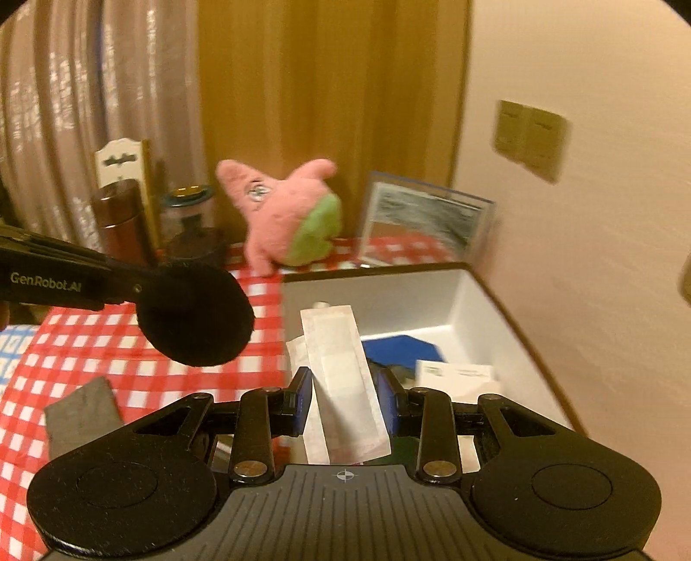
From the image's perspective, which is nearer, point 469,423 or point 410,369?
point 469,423

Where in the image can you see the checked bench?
(130, 370)

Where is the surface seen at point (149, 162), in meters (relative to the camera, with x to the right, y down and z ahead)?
(-0.821, -0.576, 1.093)

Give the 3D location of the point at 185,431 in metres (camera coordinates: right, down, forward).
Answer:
(-0.038, 0.032, 0.067)

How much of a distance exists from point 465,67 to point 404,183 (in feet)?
0.95

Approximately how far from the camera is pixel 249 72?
1.485 feet

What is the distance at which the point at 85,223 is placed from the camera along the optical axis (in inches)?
53.32

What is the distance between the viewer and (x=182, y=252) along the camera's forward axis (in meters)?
0.53

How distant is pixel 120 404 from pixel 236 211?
41.2cm

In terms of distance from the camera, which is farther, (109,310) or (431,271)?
(109,310)

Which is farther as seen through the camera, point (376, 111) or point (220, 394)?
point (376, 111)

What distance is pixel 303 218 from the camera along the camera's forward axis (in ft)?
1.70

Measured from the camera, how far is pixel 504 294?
473mm

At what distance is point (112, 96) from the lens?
0.98 metres

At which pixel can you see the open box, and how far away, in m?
(484,298), 0.370 m

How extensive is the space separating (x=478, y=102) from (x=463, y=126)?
0.252ft

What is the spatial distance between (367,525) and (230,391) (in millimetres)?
375

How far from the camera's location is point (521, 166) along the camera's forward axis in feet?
1.28

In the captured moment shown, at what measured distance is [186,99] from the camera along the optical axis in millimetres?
1113
